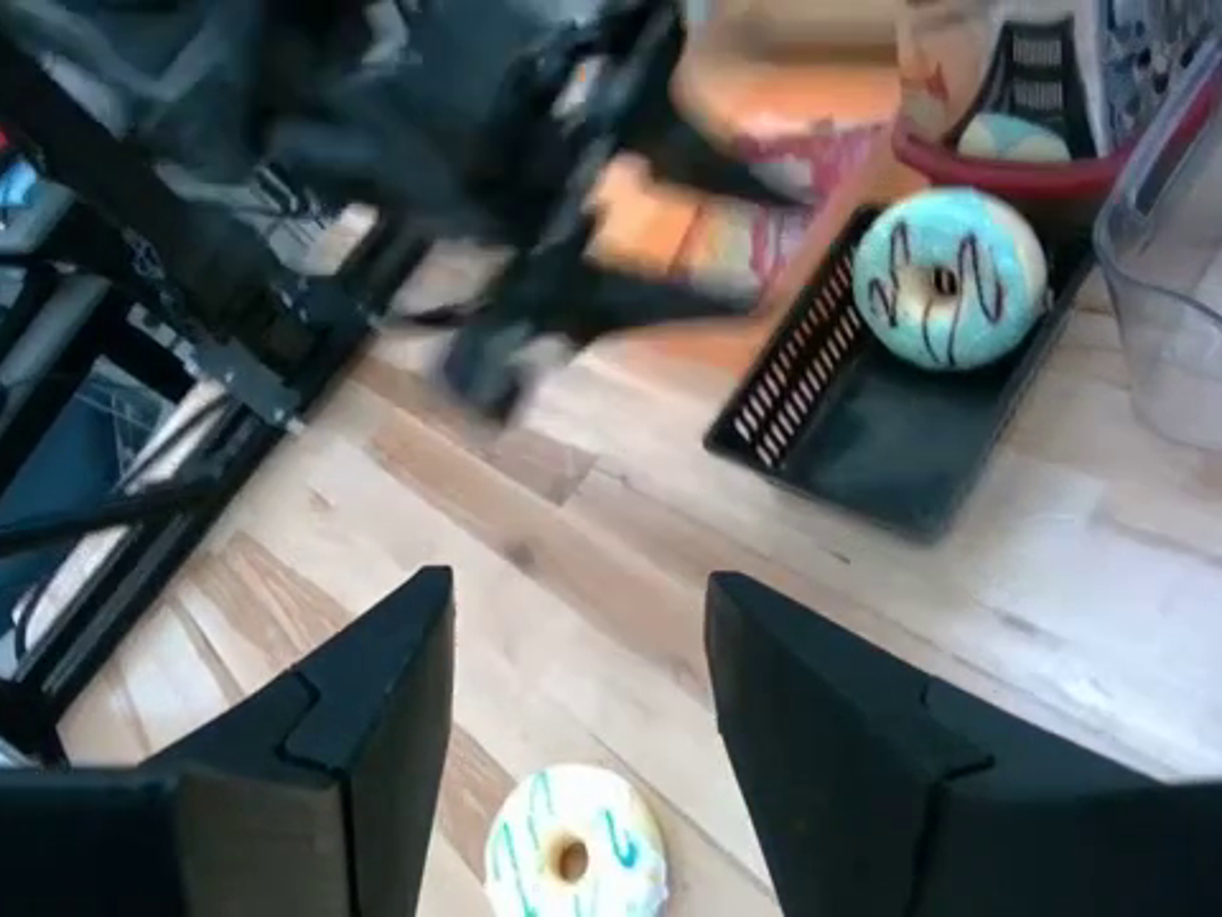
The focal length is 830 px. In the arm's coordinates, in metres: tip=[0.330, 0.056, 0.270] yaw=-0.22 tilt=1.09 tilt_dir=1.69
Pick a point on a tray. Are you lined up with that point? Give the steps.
Tray: at (864, 431)
Going straight down, the gripper lands at: (959, 898)
Gap right in the picture ≈ 0.018 m, ignoring height (the point only appears left of the landing spot because of the viewpoint)
Gap up in the picture ≈ 0.208 m
Picture right, in the arm's axes = (cos(yaw), sin(yaw)) = (cos(-0.22), sin(-0.22)) = (0.976, -0.218)
Picture up, in the arm's axes = (-sin(yaw), cos(yaw)) = (0.218, 0.976)
Move = gap right × picture right + gap up × picture up = 0.018 × (0.976, -0.218) + 0.208 × (0.218, 0.976) = (0.063, 0.199) m
Goal = tip + move = (0.330, 0.056) + (0.063, 0.199) = (0.393, 0.255) m
Length of the move = √(0.063² + 0.199²) = 0.209 m
Lined up (within 0.02 m)? 0.209 ≥ 0.02, so no
